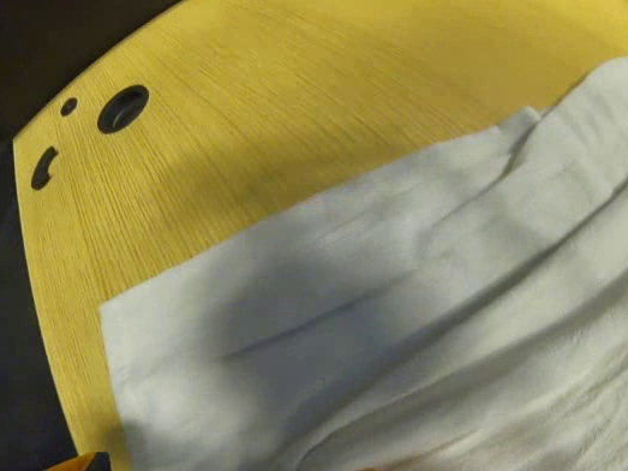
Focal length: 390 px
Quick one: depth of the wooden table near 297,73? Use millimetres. It's about 245 millimetres away.
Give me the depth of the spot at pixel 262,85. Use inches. 9.8 inches from the camera.
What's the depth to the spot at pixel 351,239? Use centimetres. The camera is 17.5 centimetres from the spot at pixel 351,239.
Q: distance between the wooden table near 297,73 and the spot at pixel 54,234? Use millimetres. approx 227 millimetres
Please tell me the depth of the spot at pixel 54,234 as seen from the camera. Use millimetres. 248 millimetres, roughly.
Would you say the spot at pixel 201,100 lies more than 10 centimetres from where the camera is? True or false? True
